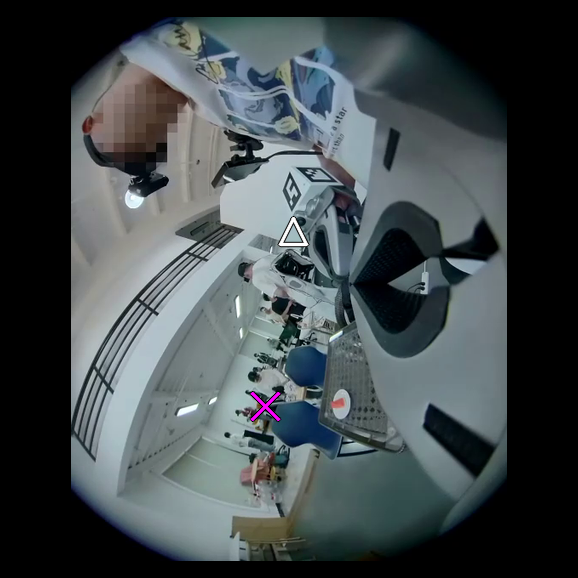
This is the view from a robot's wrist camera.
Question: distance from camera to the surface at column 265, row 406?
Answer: 1.47 metres

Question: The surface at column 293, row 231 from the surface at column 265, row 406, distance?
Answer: 3.75 metres

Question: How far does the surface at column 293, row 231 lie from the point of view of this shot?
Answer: 3.29 metres

